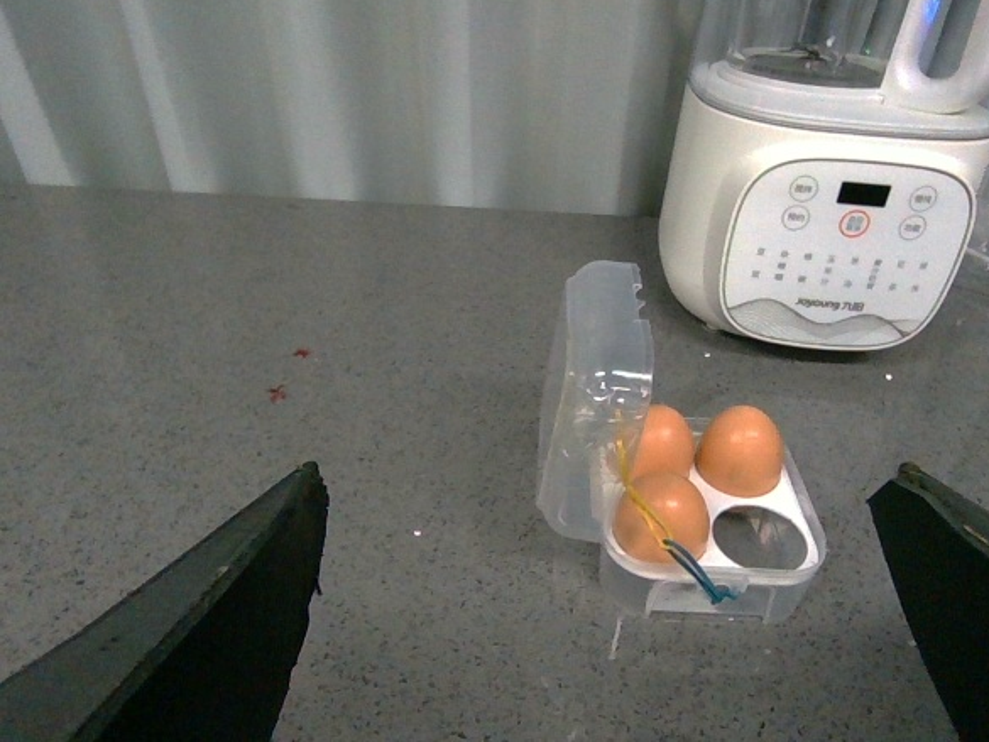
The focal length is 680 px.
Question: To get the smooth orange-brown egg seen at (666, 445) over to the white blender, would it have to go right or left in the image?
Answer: Right

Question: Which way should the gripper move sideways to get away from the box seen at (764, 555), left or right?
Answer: Left

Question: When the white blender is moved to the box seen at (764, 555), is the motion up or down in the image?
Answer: Down

